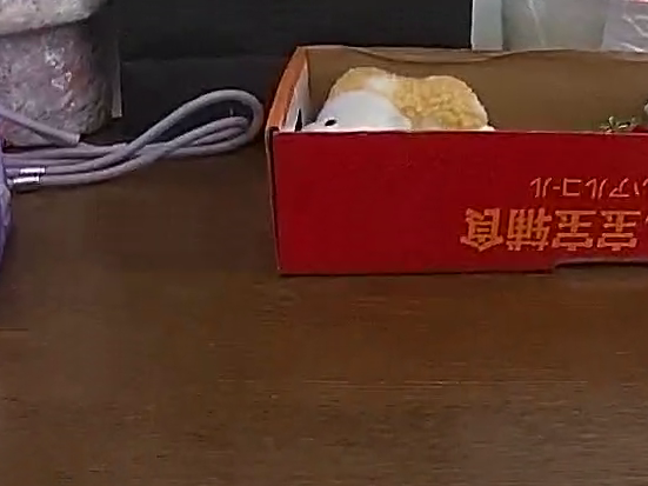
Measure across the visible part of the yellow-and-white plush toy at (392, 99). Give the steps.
Physical size ≈ 9.9 cm
Edge pixels: (326, 99), (479, 99)
Size in pixels = 479 - 326 = 153 px
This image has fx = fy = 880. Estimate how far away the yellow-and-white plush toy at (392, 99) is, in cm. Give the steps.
Depth = focal length · physical size / size in pixels = 880 · 9.9 / 153 = 56.9 cm
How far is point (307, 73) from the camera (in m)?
0.565
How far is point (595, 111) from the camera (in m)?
0.604
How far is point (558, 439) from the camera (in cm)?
29.5
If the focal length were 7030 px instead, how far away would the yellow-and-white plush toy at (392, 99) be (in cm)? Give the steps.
Depth = focal length · physical size / size in pixels = 7030 · 9.9 / 153 = 454.9 cm
